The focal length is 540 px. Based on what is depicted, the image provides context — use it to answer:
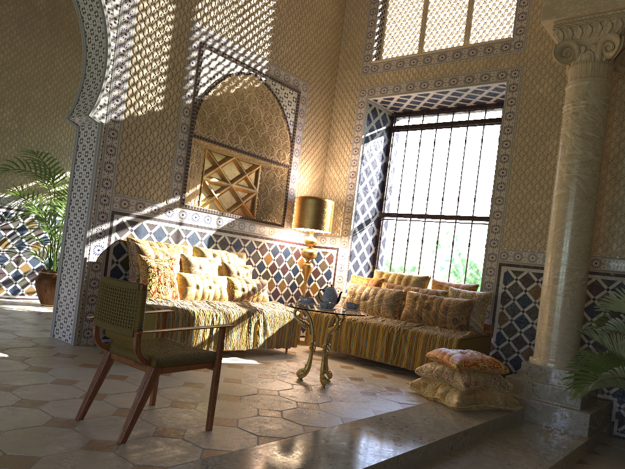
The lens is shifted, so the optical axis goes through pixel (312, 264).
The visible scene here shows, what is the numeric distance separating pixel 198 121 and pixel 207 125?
0.19 meters

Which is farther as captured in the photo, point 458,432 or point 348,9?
point 348,9

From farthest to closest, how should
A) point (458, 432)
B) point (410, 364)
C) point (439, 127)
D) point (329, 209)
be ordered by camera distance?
point (439, 127) > point (329, 209) > point (410, 364) > point (458, 432)

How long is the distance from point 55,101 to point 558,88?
1018 cm

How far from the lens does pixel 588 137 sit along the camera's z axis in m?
7.36

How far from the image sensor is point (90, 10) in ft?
24.8

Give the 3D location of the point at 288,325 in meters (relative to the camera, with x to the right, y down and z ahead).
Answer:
(-0.40, 0.99, 8.89)

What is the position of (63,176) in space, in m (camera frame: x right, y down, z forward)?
(-5.64, -1.99, 12.22)

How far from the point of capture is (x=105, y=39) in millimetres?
7453

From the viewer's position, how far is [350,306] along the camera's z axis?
7.14 m

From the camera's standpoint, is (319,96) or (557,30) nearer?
(557,30)

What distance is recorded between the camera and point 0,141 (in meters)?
11.2

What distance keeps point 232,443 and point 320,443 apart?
2.54ft

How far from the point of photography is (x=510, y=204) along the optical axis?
8856 millimetres

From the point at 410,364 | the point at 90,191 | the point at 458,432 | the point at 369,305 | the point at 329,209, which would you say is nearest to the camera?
the point at 458,432

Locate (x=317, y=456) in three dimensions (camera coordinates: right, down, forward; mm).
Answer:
(37, 1534, 4326)

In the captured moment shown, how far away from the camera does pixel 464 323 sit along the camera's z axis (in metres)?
8.45

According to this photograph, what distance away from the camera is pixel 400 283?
31.8 ft

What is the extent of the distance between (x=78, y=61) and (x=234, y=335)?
8.22 metres

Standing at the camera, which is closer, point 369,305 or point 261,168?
point 369,305

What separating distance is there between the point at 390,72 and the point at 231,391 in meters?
7.26

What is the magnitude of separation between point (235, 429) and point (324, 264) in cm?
667

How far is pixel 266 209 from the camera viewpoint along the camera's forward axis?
34.0 feet
